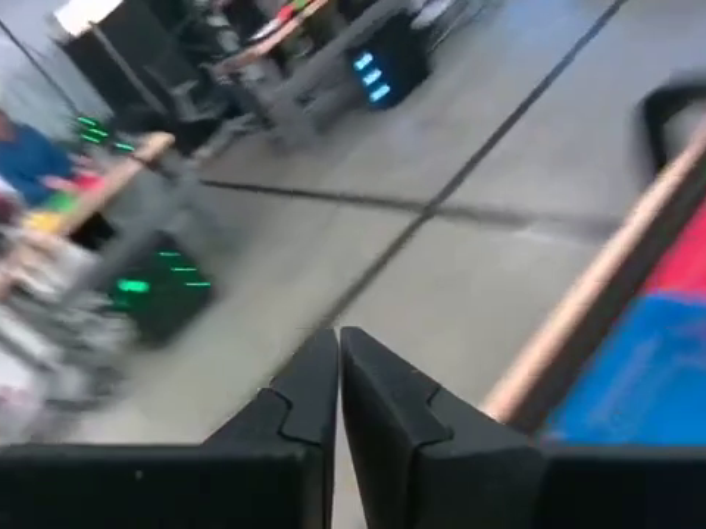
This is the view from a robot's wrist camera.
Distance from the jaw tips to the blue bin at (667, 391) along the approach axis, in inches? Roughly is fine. about 6 inches
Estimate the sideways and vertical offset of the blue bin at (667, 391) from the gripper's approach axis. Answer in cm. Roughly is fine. right by 22 centimetres and down by 12 centimetres
